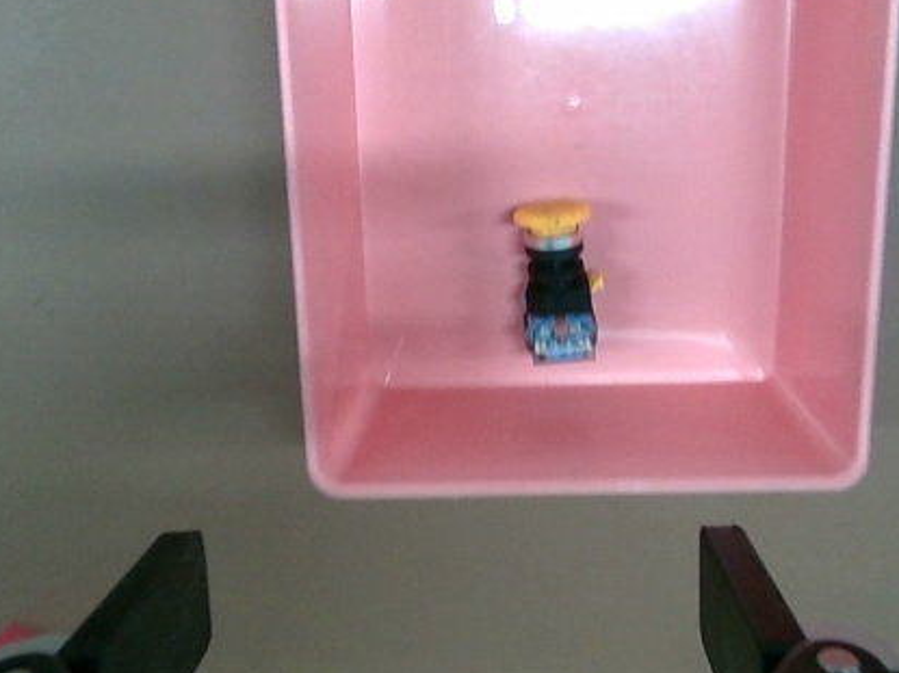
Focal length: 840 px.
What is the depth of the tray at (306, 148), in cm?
33.4
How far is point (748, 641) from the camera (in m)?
0.12
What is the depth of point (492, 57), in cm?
42.1
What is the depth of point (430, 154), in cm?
43.2
